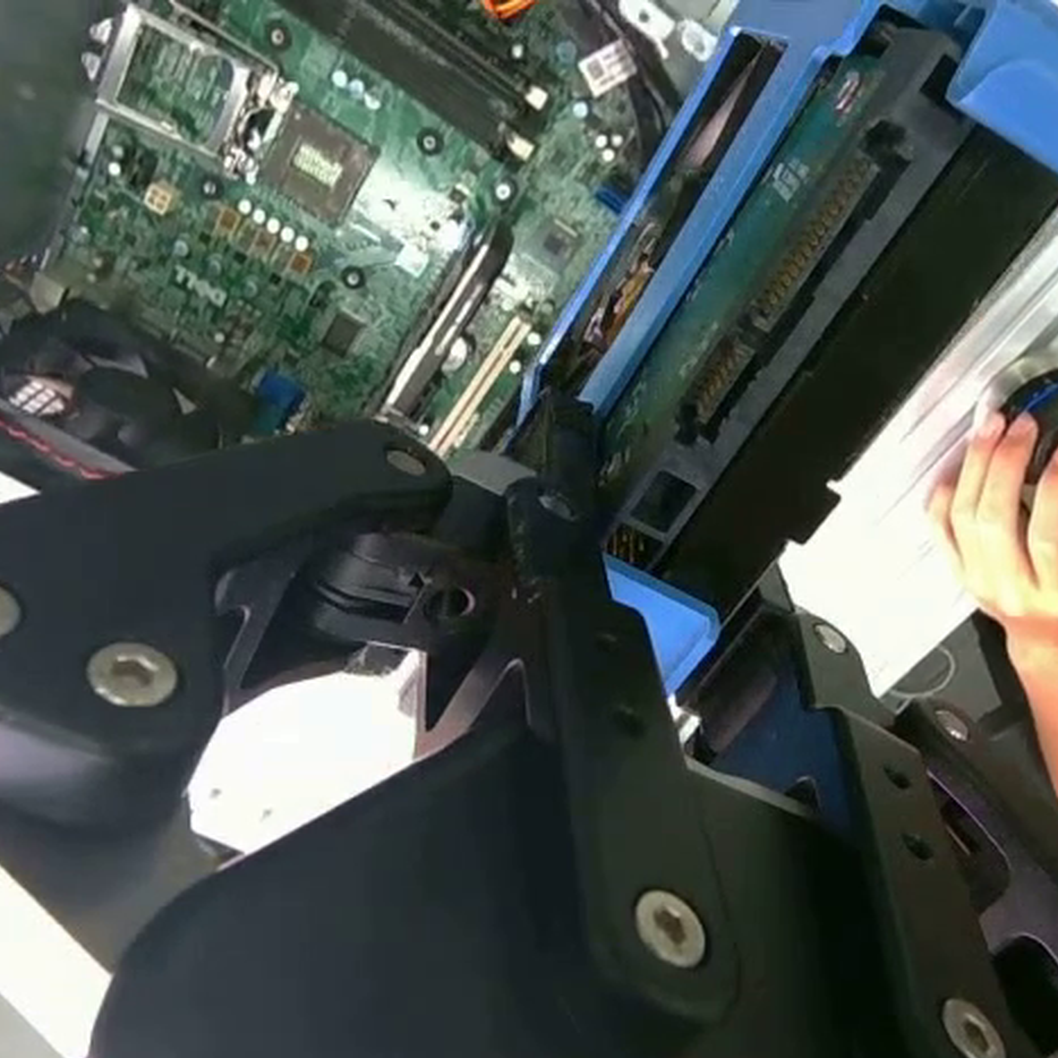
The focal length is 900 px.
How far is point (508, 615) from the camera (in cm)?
10.1
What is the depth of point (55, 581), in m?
0.070
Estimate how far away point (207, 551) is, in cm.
8.1
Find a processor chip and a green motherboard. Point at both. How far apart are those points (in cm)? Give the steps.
Processor chip: pixel (320, 164), depth ≈ 40.7 cm
Green motherboard: pixel (390, 261), depth ≈ 43.2 cm
Gap in the image plane ≈ 4.6 cm
Depth gap = 43.2 - 40.7 = 2.5 cm
Total distance = sqrt(gap in the image plane^2 + depth gap^2) = sqrt(4.6^2 + 2.5^2) = 5.2 cm
